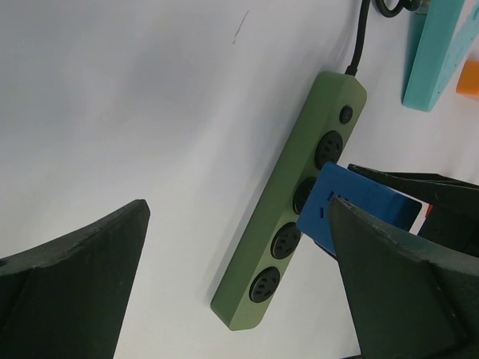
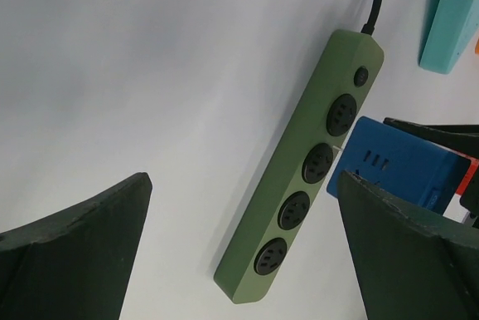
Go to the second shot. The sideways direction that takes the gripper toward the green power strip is right.
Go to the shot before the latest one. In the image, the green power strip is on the right.
